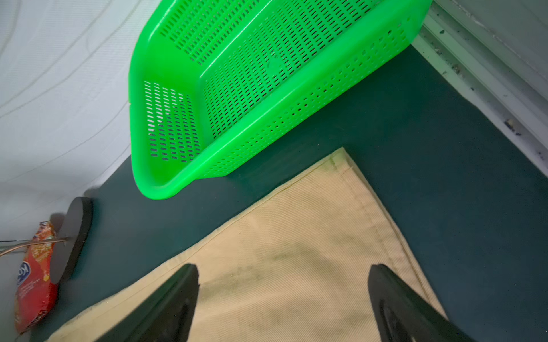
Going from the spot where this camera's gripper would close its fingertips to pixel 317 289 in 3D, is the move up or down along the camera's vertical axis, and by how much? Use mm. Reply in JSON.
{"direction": "down", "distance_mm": 64}

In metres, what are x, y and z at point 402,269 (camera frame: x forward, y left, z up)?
(0.167, -0.111, -0.082)

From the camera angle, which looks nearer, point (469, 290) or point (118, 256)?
point (469, 290)

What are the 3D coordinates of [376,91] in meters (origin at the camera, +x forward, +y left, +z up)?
(0.209, -0.111, 0.079)

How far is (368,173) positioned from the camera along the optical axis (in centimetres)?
19.6

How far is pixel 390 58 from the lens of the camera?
0.196m

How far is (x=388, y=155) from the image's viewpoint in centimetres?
19.1

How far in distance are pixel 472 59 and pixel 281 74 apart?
0.650 ft

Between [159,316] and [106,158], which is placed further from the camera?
[106,158]

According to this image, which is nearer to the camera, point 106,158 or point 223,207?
point 223,207

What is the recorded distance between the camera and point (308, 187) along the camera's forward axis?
22.3 centimetres

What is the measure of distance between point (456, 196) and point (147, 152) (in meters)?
0.324

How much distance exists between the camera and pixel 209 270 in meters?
0.268

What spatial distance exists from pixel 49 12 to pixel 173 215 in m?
0.306

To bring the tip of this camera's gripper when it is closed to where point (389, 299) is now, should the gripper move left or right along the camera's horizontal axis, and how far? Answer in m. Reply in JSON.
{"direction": "right", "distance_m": 0.046}

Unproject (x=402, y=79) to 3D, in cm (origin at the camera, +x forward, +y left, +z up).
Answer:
(19.9, -13.2, 8.6)

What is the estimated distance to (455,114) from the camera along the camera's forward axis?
172 millimetres

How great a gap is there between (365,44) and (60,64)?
0.441 meters

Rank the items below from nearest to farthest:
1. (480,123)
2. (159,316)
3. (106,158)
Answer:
(159,316) → (480,123) → (106,158)

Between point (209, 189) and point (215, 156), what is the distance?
0.421 ft

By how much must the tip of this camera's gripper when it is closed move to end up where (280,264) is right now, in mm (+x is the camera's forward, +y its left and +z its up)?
(125, -6, -51)

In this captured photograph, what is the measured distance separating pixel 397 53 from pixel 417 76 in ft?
0.097

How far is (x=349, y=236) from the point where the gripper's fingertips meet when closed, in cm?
12.3

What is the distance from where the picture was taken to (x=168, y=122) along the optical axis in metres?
0.286

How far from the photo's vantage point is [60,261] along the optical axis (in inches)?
18.71

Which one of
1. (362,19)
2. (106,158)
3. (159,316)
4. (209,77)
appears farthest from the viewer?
(106,158)

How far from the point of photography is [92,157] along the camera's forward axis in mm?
467
